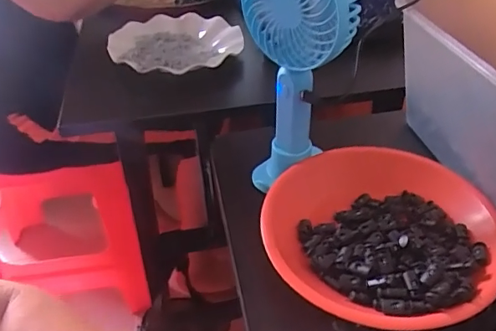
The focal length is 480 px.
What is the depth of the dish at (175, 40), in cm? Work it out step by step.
Endpoints: (106, 48), (244, 41)
Physical size ~ 20.2 cm
Size in pixels = sqrt((244 - 106)**2 + (48 - 41)**2) = 138 px
Distance = focal length * physical size / size in pixels = 480 * 20.2 / 138 = 70.3 cm
